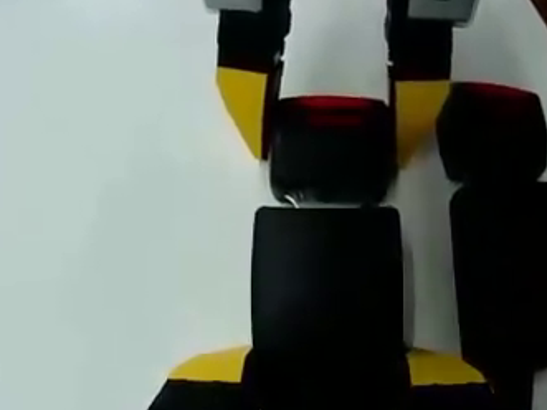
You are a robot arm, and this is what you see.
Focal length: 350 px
- Looking at this photo, what's the depth of the point at x=73, y=372, in cm? Format: JSON
- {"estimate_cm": 14.2}
- Between the point at x=55, y=4 and the point at x=228, y=185, which is at greater depth? Format: JSON
- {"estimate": "point at x=55, y=4"}
- Find the real distance, not the image one, between the point at x=73, y=372 and the point at x=126, y=351. In cm, please. Format: JSON
- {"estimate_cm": 3.8}
- i need the depth for the point at x=76, y=111
In cm, please. Format: JSON
- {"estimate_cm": 20.8}
- Depth of the point at x=440, y=344 from the viewer, in cm? Format: JSON
- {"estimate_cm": 12.5}
